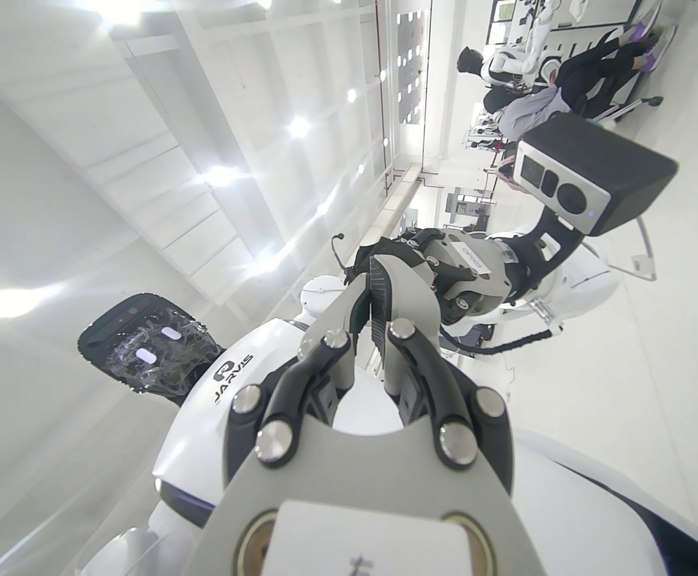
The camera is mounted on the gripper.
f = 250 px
Can you tell how far the point at [535, 92] is from the camera? A rough figure will do. Write numbers in words. Two hundred twenty-seven centimetres
Can you tell how far the point at [544, 529] is from the camera? A rough figure will do. Write numbers in words. Twenty-four centimetres
Can you tell how far the point at [584, 18] is from the camera? A rough figure will do. Write numbers in words. Two hundred twenty-one centimetres
